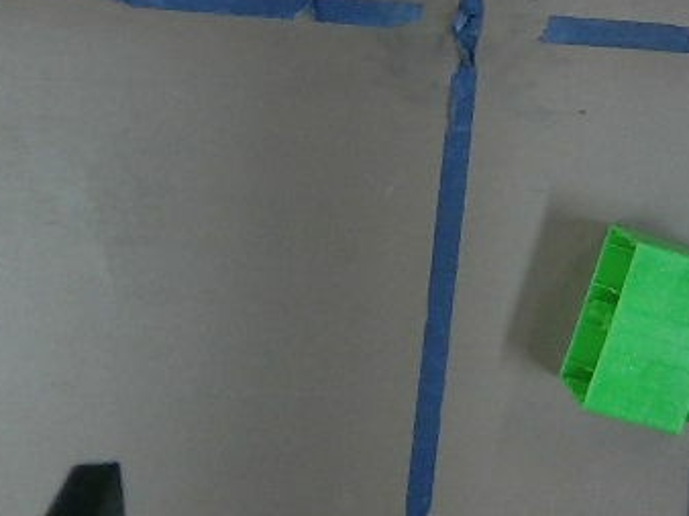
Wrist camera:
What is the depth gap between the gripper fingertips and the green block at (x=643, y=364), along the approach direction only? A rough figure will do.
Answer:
About 17 cm
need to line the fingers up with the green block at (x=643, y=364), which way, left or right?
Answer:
Right
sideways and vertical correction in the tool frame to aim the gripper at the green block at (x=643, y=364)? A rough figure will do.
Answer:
10 cm right / 4 cm down
